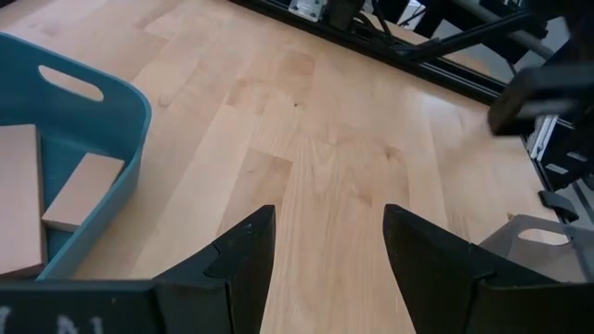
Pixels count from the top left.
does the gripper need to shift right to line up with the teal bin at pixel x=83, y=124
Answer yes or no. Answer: No
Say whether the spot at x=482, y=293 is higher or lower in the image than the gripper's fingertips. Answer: In the image, the spot at x=482, y=293 appears lower than the gripper's fingertips.
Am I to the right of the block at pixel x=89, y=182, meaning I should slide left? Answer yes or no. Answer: Yes
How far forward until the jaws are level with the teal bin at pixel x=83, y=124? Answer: 14.1 cm ahead.
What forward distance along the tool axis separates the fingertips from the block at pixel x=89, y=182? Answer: 11.1 cm ahead.
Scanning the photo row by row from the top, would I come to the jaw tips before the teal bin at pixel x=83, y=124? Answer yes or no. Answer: No.
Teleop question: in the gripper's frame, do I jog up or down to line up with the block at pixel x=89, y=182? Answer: It's down in the gripper's frame.
